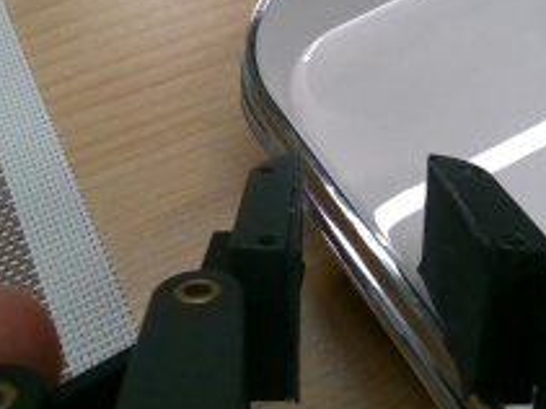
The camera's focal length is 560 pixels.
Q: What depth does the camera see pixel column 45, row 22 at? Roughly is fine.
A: 16 cm
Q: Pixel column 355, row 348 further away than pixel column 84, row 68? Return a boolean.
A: false
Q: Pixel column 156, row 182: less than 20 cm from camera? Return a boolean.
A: true
